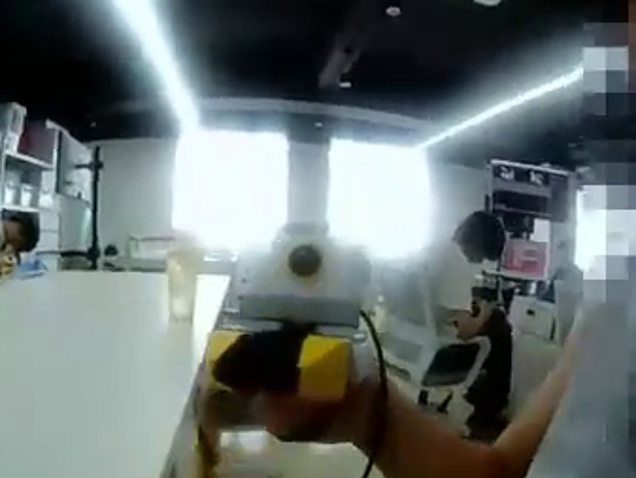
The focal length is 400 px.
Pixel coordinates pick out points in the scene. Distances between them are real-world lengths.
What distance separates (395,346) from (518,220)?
4.758 ft

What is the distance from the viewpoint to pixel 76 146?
1.961 m

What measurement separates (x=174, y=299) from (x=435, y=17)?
2.820m

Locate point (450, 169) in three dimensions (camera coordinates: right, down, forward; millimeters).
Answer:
(1910, -1027, 5475)

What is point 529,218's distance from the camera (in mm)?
2595

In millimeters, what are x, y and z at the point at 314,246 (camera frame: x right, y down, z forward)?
(-3, 6, 299)

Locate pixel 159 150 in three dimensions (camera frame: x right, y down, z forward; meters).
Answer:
(-1.941, -1.179, 4.732)

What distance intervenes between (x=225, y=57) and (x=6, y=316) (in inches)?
135.16

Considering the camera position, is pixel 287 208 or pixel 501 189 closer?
pixel 501 189

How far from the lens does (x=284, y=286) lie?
0.957 ft

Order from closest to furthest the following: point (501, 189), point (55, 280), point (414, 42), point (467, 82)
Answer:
point (55, 280) → point (501, 189) → point (414, 42) → point (467, 82)

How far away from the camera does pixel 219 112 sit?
4807mm

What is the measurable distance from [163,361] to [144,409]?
0.569 feet

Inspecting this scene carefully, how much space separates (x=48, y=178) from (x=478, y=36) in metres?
4.595

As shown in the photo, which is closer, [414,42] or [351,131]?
[414,42]

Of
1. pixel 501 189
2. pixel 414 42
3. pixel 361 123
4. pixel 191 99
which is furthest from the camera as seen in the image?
pixel 361 123

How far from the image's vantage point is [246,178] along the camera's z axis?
4918 millimetres

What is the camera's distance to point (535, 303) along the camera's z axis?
195.2 cm

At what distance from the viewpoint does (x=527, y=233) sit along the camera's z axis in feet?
8.728

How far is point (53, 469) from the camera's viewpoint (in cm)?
22.8

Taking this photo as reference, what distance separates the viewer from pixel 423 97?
4.272 metres

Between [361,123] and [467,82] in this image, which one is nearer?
[467,82]

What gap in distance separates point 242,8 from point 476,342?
2.714 m
